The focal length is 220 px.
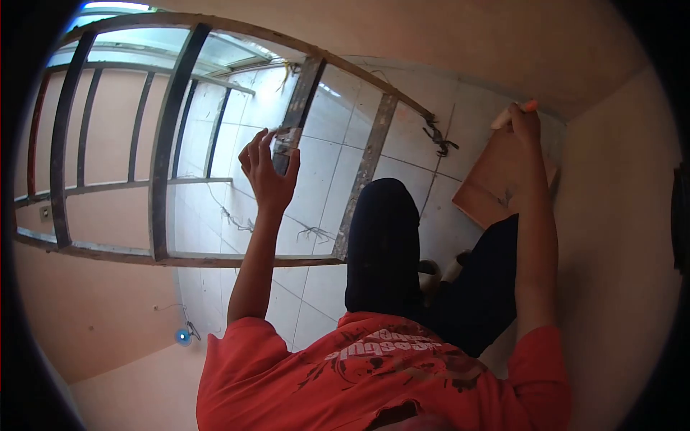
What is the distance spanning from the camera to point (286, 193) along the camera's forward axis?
1.316 ft

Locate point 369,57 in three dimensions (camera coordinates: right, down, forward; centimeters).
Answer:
(7.7, -65.9, 72.9)

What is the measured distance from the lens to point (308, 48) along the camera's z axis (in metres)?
0.346

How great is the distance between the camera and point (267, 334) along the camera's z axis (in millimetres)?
344

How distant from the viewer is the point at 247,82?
111.9 centimetres

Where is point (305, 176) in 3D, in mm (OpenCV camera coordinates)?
(-209, -193, 983)

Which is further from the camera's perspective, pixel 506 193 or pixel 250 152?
pixel 506 193

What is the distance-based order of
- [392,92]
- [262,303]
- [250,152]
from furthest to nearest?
[392,92] → [262,303] → [250,152]

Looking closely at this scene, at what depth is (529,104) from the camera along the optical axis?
0.950 ft

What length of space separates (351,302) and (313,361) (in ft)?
0.920

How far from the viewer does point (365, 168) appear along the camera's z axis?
60.4 centimetres

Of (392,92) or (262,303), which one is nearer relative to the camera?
(262,303)

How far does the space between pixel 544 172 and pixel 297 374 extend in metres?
0.529

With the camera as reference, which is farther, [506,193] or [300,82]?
[506,193]

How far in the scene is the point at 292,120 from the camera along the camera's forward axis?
0.399 meters

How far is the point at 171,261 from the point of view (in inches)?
13.47

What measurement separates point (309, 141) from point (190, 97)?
0.624m

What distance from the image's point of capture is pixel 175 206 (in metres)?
1.832

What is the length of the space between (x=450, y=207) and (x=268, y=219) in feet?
2.019

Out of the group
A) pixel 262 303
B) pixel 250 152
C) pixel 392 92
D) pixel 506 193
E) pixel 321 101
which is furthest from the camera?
pixel 321 101

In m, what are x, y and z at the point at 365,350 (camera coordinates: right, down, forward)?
(0.023, 0.200, 0.294)

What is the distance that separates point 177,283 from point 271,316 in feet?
5.946

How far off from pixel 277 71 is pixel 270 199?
1029 mm
